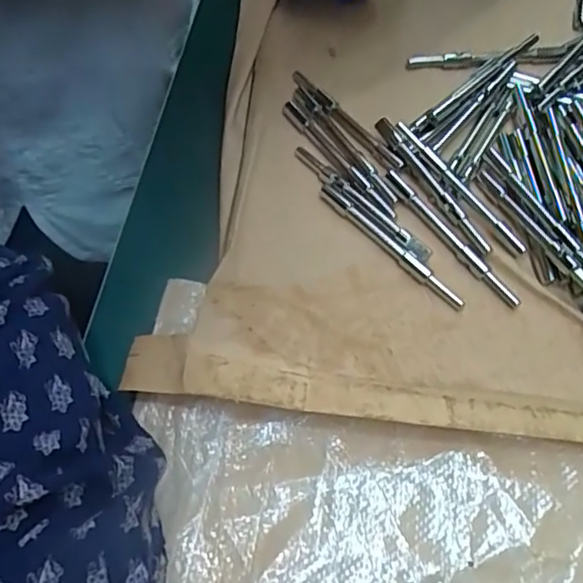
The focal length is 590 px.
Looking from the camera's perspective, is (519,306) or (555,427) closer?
(555,427)

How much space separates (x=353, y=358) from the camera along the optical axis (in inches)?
12.26

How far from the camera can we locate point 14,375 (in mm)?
258

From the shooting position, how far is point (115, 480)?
0.243 meters

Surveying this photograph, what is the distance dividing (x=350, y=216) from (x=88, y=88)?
204 mm

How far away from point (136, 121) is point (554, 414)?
0.342 m

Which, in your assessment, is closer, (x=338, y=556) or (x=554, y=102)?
(x=338, y=556)

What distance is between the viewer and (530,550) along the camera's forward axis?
0.893ft

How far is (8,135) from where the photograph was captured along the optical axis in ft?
1.341

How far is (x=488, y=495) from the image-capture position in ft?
0.929

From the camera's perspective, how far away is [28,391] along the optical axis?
0.258 metres

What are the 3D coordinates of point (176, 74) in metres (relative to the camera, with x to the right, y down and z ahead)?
(-0.085, -0.160, 0.438)

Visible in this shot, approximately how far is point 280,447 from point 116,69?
0.913 ft

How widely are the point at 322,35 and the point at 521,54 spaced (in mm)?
145

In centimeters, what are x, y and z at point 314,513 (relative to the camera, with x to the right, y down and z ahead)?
(1.1, 10.4, 27.8)

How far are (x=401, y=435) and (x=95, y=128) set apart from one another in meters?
0.307

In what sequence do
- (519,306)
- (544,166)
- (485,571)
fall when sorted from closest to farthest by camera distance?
1. (485,571)
2. (519,306)
3. (544,166)

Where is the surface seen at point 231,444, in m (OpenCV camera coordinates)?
(-0.031, 0.078, 0.300)

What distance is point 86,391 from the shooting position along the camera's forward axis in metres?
0.279

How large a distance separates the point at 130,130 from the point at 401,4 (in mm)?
227

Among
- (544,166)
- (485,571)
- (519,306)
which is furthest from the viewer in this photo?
(544,166)

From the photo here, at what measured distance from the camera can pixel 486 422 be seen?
0.285 metres
